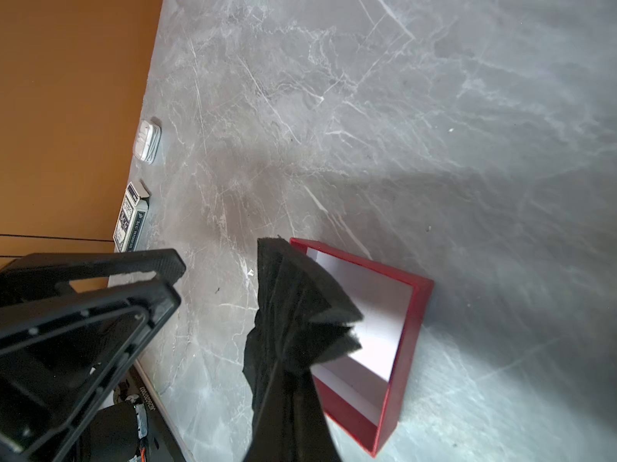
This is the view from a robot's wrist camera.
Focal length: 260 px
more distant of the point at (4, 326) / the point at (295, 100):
point at (295, 100)
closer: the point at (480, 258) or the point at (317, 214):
point at (480, 258)
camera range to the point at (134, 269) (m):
0.13
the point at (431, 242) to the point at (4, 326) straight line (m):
0.19
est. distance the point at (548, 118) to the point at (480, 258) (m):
0.07
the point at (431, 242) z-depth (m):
0.15
